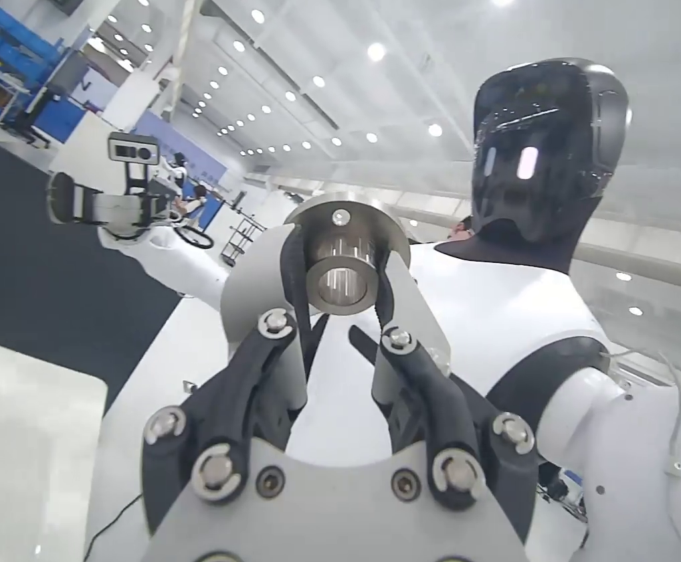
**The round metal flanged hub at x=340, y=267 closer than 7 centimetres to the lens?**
No

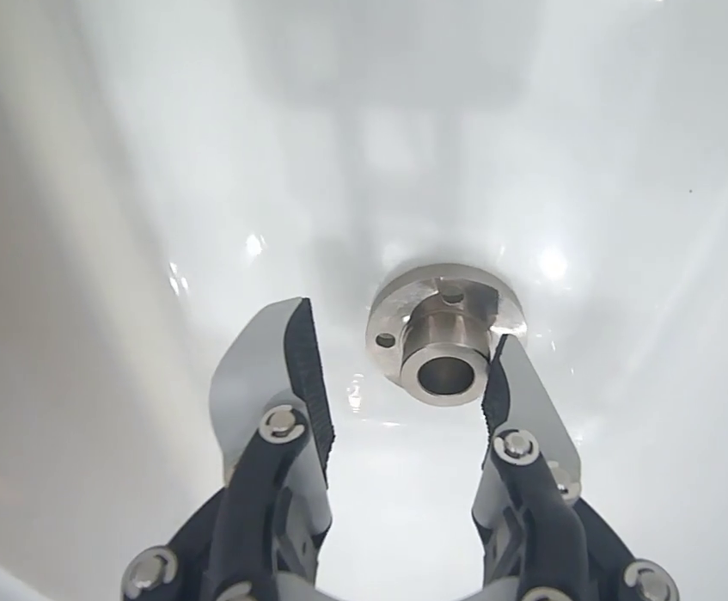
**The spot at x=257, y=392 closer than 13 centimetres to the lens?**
Yes

